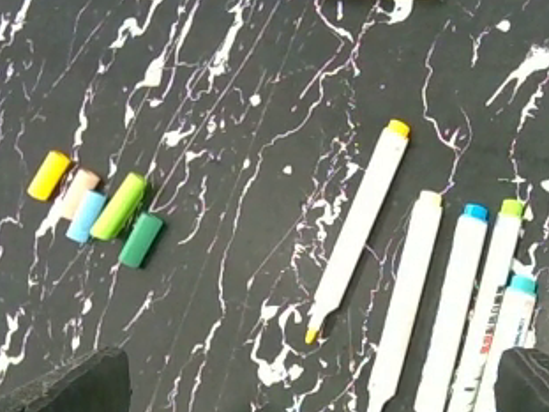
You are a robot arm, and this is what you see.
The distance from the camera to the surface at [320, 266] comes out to thirty-four centimetres.
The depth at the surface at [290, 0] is thirty-nine centimetres.
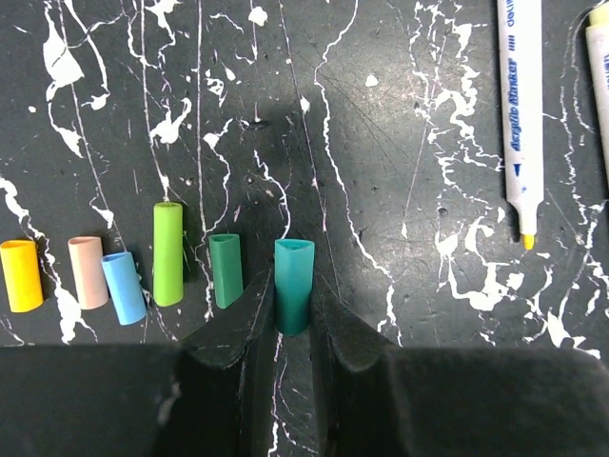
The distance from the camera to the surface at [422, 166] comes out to fifteen centimetres.
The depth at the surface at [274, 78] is fourteen centimetres.
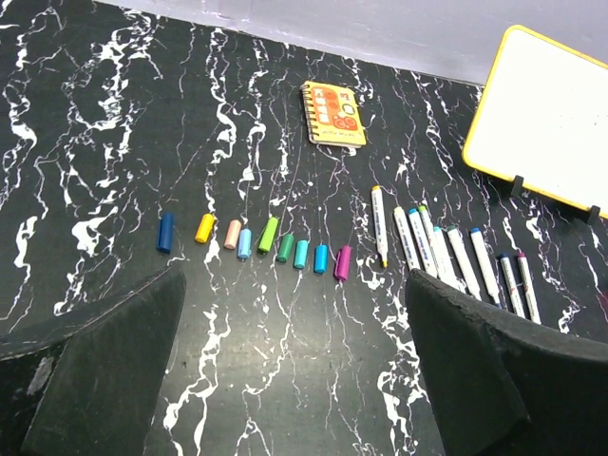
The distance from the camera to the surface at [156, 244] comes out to thirty-nine centimetres.
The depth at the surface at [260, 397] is thirty-five centimetres.
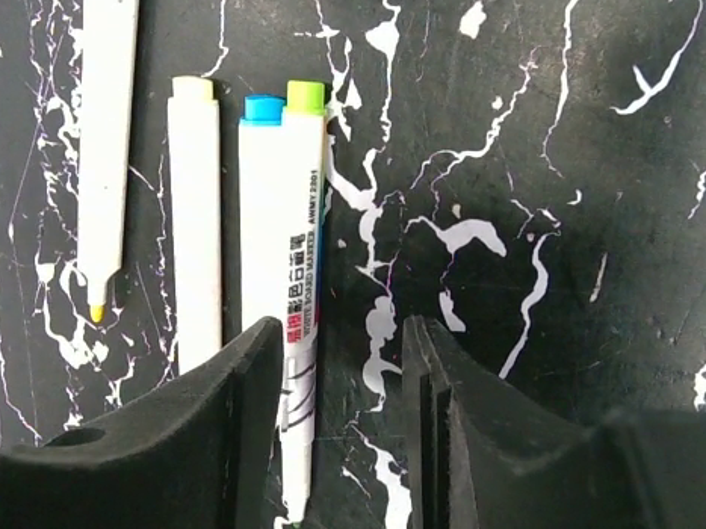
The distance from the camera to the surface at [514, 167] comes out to thirteen centimetres.
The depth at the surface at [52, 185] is twenty centimetres.
